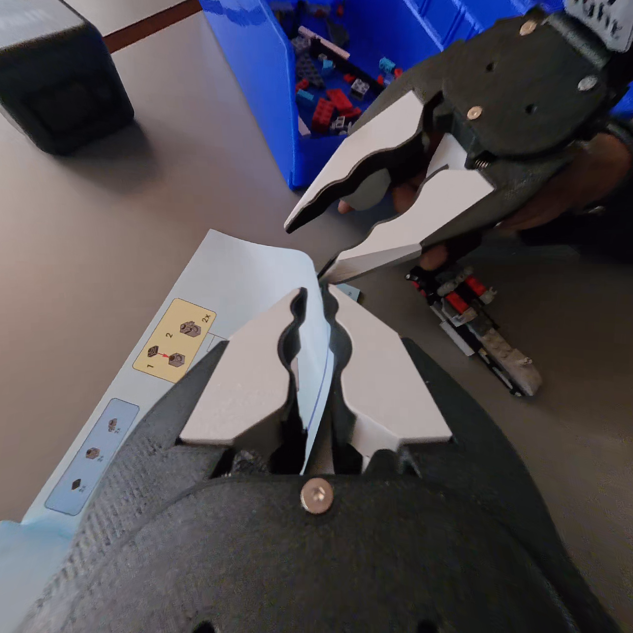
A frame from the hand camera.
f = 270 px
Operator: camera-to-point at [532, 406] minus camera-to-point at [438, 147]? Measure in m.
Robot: The point at [532, 406] sits 0.057 m further back.
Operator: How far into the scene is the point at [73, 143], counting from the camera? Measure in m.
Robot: It's 0.198 m away.
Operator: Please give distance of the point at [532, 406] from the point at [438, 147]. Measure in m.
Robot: About 0.204 m apart.
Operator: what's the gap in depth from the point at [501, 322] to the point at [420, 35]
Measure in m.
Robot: The point at [420, 35] is farther by 0.042 m.
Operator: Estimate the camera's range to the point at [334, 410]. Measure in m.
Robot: It's about 0.177 m away.
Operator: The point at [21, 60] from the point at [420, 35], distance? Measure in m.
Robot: Somewhere around 0.334 m.
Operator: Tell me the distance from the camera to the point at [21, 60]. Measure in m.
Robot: That's 0.154 m.
